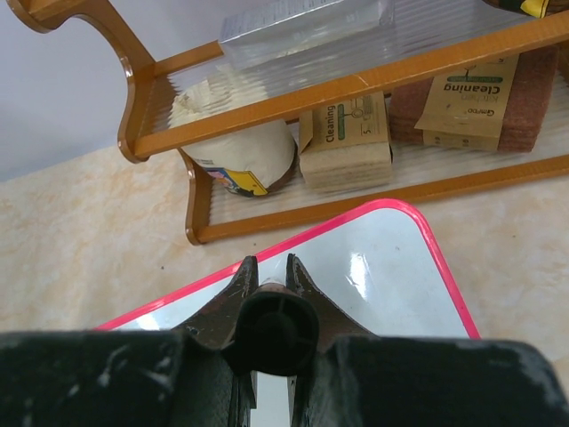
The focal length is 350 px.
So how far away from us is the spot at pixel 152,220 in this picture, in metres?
0.537 m
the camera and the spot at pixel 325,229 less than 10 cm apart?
no
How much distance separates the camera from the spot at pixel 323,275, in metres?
0.214 m
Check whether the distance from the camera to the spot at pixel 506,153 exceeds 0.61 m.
no
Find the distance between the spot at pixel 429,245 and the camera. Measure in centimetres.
20.4 cm
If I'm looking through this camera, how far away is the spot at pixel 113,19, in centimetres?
36.3 cm
